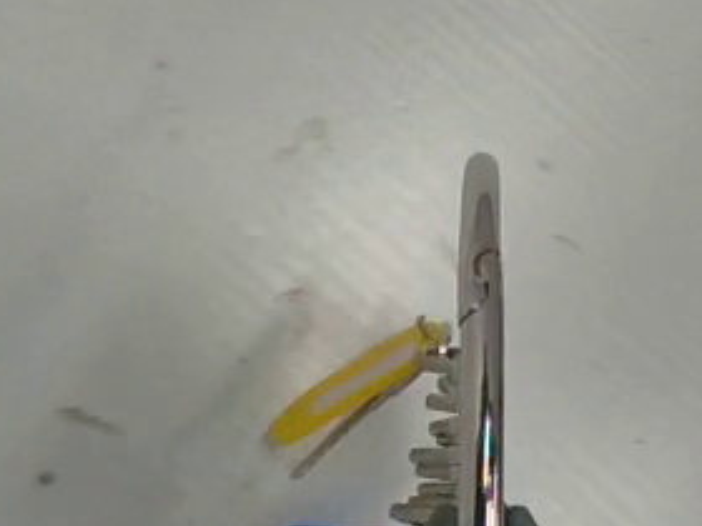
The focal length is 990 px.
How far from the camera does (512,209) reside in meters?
0.258

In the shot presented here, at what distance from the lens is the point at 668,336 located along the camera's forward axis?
26.1cm

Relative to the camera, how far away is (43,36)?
24.6 centimetres

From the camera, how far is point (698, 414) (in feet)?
0.850

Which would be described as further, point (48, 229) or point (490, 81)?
point (490, 81)

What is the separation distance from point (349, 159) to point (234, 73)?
0.111 ft

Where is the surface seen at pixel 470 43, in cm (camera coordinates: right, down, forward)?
(3.2, -5.6, 26.3)

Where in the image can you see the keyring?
[482,296]

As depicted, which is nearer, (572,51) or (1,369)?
(1,369)

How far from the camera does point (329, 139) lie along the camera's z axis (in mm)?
254

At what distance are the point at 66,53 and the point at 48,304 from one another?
0.058 metres

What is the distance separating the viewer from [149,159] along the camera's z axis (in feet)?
0.808

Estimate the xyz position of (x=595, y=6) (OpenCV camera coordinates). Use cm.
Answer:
(6.6, -6.9, 27.0)

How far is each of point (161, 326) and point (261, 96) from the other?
61 mm

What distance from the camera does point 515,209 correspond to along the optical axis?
259 mm

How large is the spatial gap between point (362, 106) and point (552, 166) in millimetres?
52

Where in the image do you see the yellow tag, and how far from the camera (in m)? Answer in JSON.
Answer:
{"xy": [352, 394], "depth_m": 0.245}

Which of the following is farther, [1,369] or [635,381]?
[635,381]

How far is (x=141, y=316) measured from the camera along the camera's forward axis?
0.790 feet
